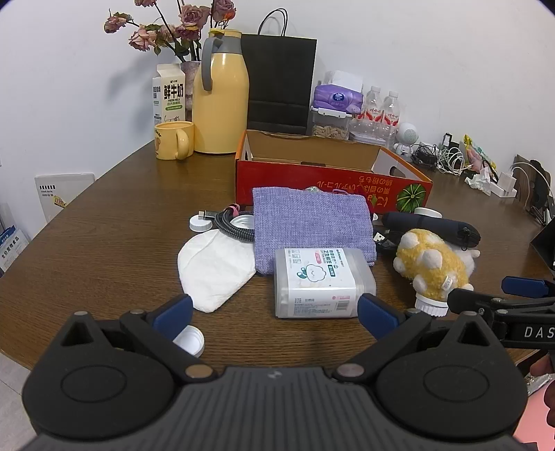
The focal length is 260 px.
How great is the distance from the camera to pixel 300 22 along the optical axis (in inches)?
23.80

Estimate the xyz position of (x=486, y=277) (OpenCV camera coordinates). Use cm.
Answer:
(31.3, 6.8, 28.6)

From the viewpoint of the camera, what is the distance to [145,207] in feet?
1.173

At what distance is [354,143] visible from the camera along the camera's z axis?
554mm

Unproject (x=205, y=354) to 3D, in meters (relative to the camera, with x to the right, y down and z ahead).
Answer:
(-0.054, 0.095, 0.180)

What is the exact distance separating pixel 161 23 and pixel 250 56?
35.8 centimetres

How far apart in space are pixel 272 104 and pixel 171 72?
295 millimetres

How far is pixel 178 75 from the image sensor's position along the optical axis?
0.558 metres

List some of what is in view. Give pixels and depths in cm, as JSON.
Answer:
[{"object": "seemingly empty cardboard box", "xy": [330, 177], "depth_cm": 36.0}, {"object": "bench", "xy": [103, 243], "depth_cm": 27.6}, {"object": "cotton swab box", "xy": [322, 282], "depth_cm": 20.1}]

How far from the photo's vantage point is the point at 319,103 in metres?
0.640

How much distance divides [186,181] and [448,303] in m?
0.437

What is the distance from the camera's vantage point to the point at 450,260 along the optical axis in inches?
7.90

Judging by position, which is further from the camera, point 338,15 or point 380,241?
point 338,15

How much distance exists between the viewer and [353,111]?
630 mm

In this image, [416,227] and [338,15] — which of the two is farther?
[338,15]

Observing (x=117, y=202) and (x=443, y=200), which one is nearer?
(x=117, y=202)

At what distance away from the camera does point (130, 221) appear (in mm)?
321

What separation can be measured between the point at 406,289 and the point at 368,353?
0.227 m
